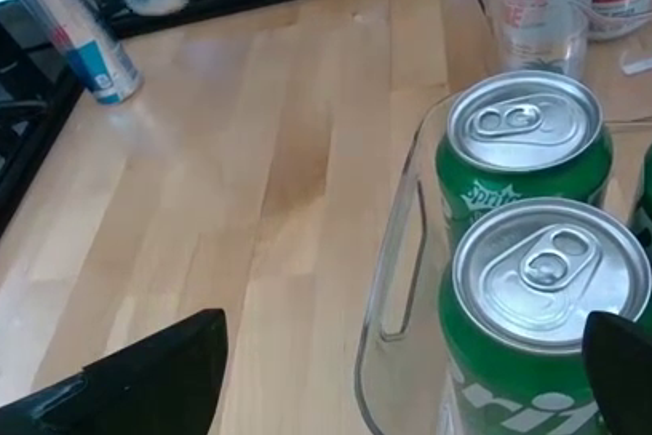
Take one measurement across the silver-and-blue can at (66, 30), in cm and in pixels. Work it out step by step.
True size: about 5.0 cm
Endpoints: (51, 42), (94, 9)
Size in the image = sqrt((94 - 51)^2 + (42 - 9)^2) = 54 px
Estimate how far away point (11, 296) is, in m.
0.385
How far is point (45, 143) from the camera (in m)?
0.500
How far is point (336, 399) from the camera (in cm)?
27.2
